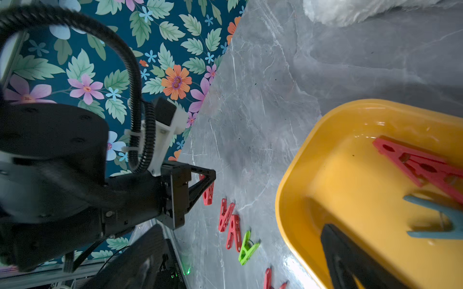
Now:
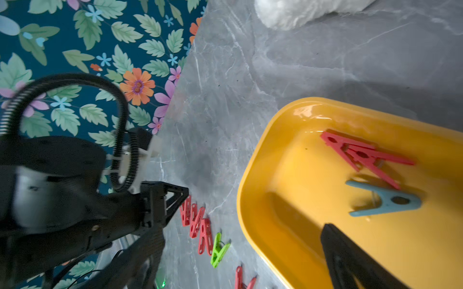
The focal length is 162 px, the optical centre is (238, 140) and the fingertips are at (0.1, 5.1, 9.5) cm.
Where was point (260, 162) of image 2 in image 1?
[302, 164]
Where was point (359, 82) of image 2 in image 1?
[426, 85]
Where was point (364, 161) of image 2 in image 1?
[431, 176]
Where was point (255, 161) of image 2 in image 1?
[297, 162]
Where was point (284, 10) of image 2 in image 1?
[346, 4]
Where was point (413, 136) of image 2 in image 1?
out of view
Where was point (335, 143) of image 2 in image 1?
[391, 152]
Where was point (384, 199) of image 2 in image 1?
[456, 222]
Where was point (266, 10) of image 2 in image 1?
[325, 4]
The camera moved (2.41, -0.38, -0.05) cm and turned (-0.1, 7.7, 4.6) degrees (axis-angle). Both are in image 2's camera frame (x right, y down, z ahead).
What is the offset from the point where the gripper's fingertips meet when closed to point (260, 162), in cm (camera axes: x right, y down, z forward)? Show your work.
Match in image 1: (302, 164)
Lens distortion: small
Corrected for the turn = (302, 164) rotated by (0.1, -7.7, -4.6) degrees = (280, 159)
Parallax in x = 280 - 260 = 20 px
Pixels from centre = 280 - 238 = 42 px
Depth = (focal length * move right - pixels from centre * move ahead) / parallax = (162 * 2.41 - 42 * (-0.05)) / 20 = (390.42 - (-2.1)) / 20 = 392.52 / 20 = 19.6 cm
Right of the camera ≈ 2.7 cm
Down from the camera ≈ 2.5 cm
Offset = (right, down, depth) - fingertips = (2.7, 2.5, 19.6) - (0.1, 5.1, 9.5) = (2.6, -2.6, 10.1) cm
Between the fingers? no
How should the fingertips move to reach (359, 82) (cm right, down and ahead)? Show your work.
Match in image 1: (426, 85)
Lens distortion: small
Corrected for the turn = (426, 85) rotated by (0.1, -7.7, -4.6) degrees = (378, 79)
Parallax in x = 378 - 359 = 19 px
Pixels from centre = 378 - 238 = 140 px
Depth = (focal length * move right - pixels from centre * move ahead) / parallax = (162 * 2.41 - 140 * (-0.05)) / 19 = (390.42 - (-7)) / 19 = 397.42 / 19 = 20.9 cm
Right of the camera ≈ 15.6 cm
Down from the camera ≈ -7.0 cm
Offset = (right, down, depth) - fingertips = (15.6, -7.0, 20.9) - (0.1, 5.1, 9.5) = (15.5, -12.1, 11.4) cm
Between the fingers? no
